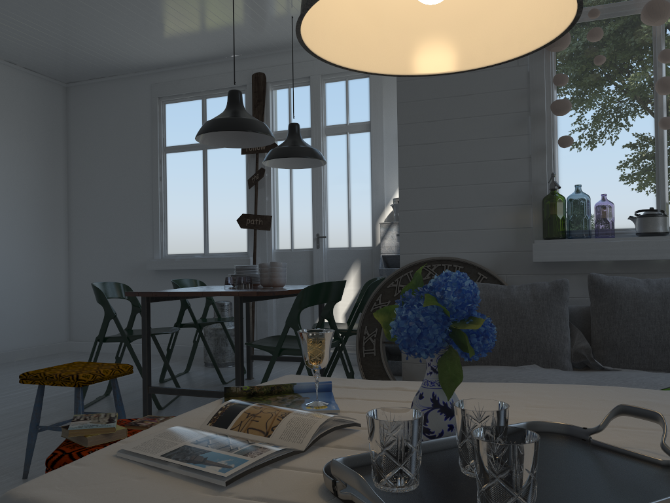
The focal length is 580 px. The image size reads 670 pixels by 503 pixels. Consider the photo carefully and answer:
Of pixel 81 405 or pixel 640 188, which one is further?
pixel 640 188

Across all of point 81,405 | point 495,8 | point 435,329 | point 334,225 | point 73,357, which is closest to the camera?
point 435,329

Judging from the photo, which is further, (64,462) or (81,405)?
(81,405)

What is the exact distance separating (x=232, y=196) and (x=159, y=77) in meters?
1.87

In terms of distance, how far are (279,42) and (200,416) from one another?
5.99m

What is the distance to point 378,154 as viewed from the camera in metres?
6.45

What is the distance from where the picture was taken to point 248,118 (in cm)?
456

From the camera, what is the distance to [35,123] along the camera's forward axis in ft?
24.6

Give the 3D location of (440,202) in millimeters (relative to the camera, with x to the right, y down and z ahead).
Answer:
(707, -397, 3881)

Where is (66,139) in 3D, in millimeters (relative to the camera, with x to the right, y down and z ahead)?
(-3701, -1691, 7993)

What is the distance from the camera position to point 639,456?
3.47 feet

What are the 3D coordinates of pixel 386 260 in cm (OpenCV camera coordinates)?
(52, -2, 585)

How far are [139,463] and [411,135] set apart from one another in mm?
3234

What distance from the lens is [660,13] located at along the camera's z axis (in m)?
3.29

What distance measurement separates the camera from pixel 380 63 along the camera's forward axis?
1537 mm

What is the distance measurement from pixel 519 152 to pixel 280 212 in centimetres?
373

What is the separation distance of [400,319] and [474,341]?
0.16 meters

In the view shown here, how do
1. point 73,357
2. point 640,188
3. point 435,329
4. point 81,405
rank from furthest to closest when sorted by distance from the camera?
point 73,357, point 640,188, point 81,405, point 435,329

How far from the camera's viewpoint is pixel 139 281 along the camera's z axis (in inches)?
298

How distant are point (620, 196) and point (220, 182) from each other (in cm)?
489

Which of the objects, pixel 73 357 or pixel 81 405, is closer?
pixel 81 405

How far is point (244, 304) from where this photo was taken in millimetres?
7041

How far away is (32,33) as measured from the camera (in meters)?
6.28
